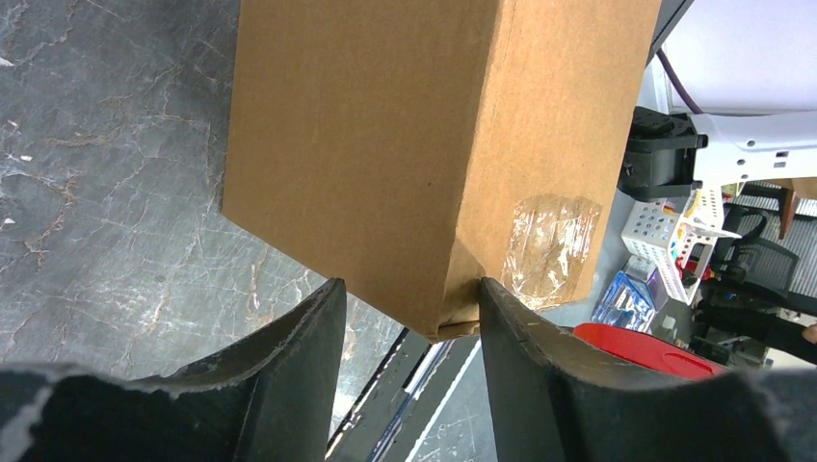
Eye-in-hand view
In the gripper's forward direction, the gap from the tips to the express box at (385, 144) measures 1.4 in.
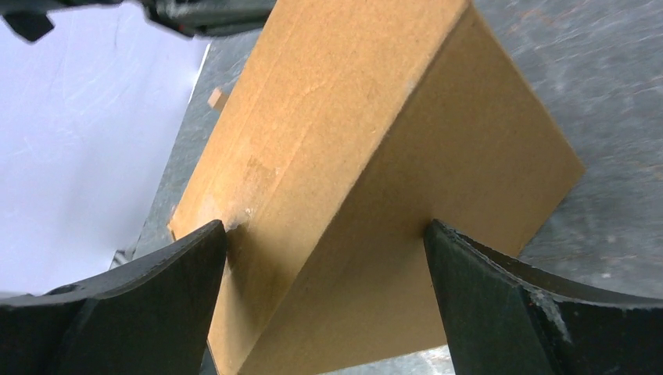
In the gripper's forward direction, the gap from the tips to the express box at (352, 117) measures 0.4 in.
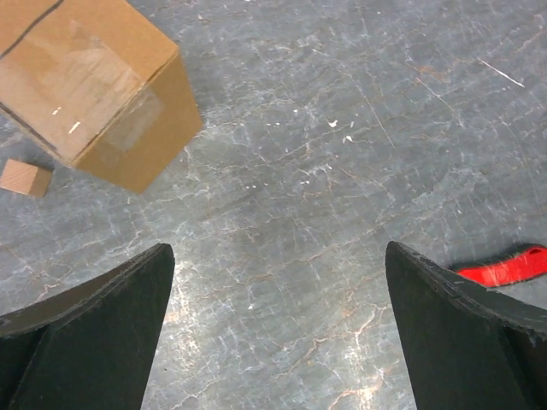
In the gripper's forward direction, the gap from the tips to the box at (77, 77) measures 5.8 in.
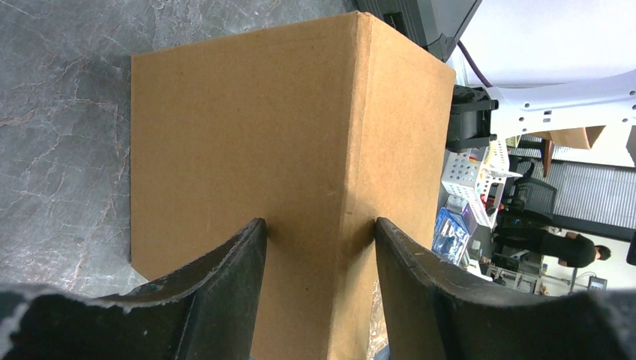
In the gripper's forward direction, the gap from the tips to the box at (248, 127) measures 1.3 in.
